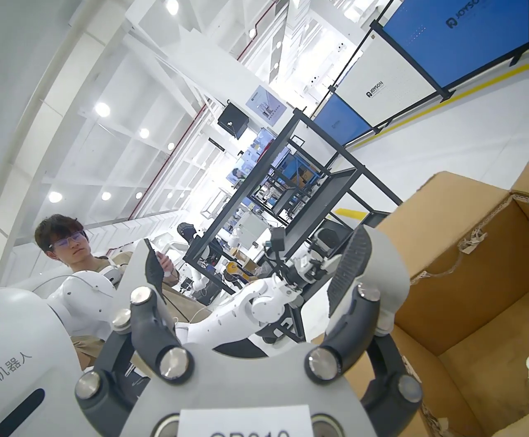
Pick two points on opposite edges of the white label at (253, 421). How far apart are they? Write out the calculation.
Actual size ~ 3.2 cm
Edge pixels: (179, 421), (310, 421)
Size in the image = 310 - 179 = 131 px
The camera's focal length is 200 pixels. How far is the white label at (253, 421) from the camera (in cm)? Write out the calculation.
Distance = focal length * actual size / size in the image = 200 * 3.2 / 131 = 4.9 cm
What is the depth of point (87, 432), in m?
0.277
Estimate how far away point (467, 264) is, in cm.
25.2
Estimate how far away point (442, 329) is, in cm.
29.1
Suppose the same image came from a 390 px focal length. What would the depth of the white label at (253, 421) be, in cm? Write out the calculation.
Distance = focal length * actual size / size in the image = 390 * 3.2 / 131 = 9.5 cm
